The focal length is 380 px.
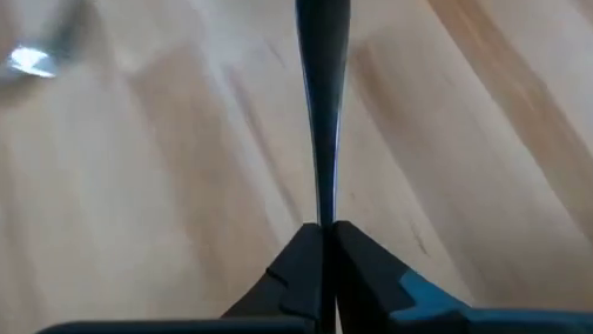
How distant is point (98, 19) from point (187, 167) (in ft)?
0.32

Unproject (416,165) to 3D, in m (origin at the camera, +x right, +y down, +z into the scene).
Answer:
(0.048, -0.001, 0.154)

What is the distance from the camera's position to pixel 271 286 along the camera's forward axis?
0.222 feet

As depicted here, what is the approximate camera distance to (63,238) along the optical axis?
17.9 cm

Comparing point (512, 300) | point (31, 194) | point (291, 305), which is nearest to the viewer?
point (291, 305)

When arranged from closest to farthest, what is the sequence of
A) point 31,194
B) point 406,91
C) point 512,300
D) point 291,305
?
point 291,305 < point 512,300 < point 406,91 < point 31,194

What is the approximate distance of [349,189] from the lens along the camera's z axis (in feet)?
0.52

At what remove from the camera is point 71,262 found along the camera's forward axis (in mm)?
175

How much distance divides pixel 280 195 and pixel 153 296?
2.81 inches

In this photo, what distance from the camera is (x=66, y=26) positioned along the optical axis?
0.20m

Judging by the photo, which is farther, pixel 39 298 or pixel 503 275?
pixel 39 298

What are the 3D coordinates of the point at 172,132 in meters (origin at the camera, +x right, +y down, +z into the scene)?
(-0.058, -0.016, 0.178)

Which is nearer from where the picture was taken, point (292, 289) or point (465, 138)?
point (292, 289)

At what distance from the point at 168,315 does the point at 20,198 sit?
3.93 inches

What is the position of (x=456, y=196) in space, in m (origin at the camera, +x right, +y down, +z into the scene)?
(0.062, 0.012, 0.149)

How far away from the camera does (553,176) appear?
14.3cm

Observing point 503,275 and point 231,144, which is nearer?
point 503,275

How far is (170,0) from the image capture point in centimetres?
19.2

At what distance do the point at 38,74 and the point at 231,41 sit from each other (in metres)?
0.11

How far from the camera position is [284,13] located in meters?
0.18

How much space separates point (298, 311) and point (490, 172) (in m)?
0.12

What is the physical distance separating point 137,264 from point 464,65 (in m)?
0.16

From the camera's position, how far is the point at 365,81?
0.17m
